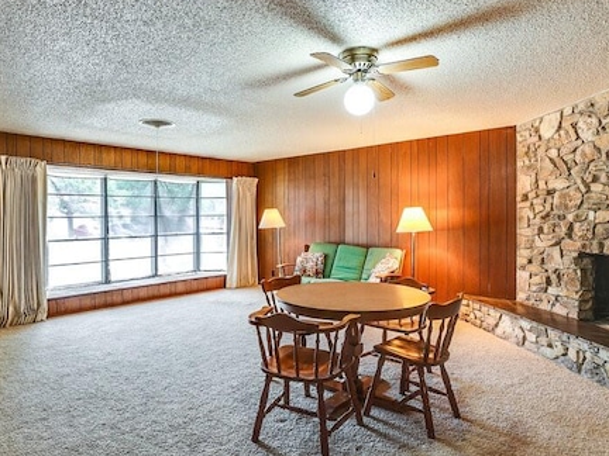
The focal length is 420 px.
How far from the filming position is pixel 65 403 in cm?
279

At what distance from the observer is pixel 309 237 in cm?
713

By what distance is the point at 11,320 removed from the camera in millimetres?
4798

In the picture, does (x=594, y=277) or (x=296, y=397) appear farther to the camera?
(x=594, y=277)

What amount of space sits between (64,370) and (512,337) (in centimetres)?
424

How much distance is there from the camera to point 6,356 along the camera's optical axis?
3.70m

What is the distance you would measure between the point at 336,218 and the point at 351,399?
14.2 feet

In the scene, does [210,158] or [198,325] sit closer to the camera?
[198,325]

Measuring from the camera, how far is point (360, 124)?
495 centimetres

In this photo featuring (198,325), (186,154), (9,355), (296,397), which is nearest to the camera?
(296,397)

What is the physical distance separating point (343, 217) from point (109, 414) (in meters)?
4.66

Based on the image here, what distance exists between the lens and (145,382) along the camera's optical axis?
3.20m

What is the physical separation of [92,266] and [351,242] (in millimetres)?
3903

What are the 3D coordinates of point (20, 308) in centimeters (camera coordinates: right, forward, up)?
(-346, 486, -99)

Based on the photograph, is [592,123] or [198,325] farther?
[198,325]

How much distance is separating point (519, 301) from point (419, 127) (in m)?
2.31

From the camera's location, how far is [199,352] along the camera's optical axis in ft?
12.9

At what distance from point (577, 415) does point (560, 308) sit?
175 cm

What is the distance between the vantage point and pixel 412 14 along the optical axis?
2.34 meters

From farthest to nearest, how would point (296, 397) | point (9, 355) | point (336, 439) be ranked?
point (9, 355) → point (296, 397) → point (336, 439)

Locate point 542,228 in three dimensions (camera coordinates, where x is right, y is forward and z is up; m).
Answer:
(2.50, 4.61, -0.01)

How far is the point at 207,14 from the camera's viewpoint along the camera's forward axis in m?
2.26

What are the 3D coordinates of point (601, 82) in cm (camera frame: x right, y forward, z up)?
(237, 356, 117)
